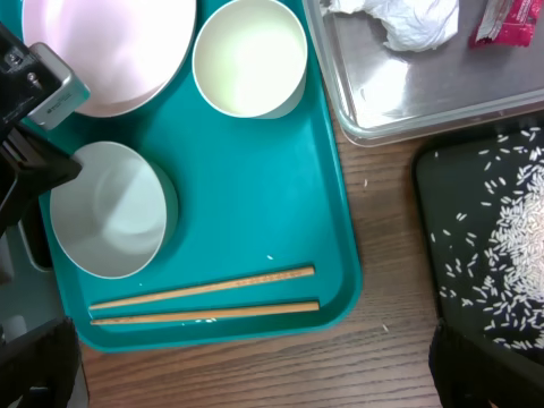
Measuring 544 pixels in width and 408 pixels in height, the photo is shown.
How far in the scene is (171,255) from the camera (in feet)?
1.164

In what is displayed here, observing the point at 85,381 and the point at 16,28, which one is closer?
the point at 16,28

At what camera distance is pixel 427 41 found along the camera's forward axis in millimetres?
263

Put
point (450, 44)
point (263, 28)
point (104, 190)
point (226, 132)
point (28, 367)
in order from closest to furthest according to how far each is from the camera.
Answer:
point (28, 367), point (263, 28), point (450, 44), point (226, 132), point (104, 190)

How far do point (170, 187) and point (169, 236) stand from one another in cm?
4.6

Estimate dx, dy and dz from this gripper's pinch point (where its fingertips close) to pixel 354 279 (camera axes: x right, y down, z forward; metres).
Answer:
(0.072, 0.028, 0.213)

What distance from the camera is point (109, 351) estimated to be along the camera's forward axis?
1.195ft

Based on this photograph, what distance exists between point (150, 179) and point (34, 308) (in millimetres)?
175

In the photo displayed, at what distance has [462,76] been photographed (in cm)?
28.6

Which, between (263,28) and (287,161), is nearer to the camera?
(263,28)

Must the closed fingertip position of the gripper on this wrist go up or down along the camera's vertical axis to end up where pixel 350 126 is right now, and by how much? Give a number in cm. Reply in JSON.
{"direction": "up", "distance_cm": 9.6}

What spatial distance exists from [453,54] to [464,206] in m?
0.117

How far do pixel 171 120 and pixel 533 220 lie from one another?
30.9 centimetres

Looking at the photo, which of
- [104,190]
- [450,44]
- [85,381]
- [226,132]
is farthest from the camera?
[85,381]

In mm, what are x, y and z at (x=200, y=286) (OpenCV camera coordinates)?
(-70, 79, 351)

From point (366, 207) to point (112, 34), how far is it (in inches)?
11.32

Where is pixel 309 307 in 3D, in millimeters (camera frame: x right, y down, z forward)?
(33, 91, 324)

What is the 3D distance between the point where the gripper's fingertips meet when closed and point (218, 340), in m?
0.263

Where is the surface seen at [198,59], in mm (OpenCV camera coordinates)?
(-49, -97, 244)

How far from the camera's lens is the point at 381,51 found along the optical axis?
29.6 centimetres

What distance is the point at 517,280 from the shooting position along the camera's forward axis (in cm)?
29.0

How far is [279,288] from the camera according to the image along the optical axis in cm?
33.4

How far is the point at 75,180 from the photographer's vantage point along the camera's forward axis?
0.343 metres

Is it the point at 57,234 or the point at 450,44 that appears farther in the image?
the point at 57,234

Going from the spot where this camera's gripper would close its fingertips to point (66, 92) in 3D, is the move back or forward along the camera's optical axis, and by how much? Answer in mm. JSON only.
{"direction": "forward", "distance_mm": 139}

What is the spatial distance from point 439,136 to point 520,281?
0.127 metres

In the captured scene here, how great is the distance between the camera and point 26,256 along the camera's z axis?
1.153ft
